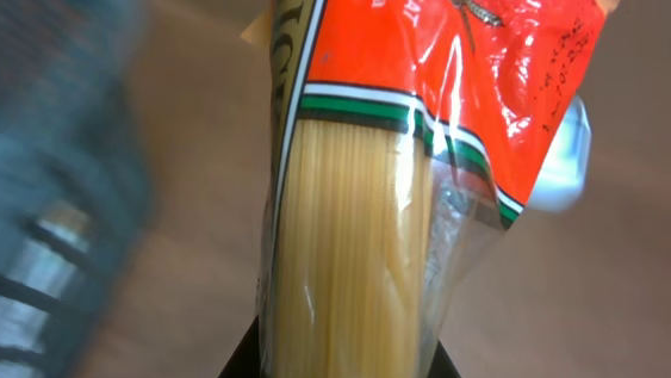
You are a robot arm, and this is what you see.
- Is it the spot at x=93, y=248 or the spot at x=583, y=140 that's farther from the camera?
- The spot at x=583, y=140 is further.
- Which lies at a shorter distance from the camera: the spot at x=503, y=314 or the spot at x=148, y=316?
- The spot at x=148, y=316 sits closer.
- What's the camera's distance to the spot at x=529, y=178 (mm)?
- The depth is 79 mm.
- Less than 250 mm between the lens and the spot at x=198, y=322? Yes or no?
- no
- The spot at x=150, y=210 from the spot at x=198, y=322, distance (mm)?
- The distance is about 150 mm.
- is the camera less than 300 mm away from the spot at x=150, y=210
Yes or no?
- no
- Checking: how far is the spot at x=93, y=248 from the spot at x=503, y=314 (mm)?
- I get 476 mm.
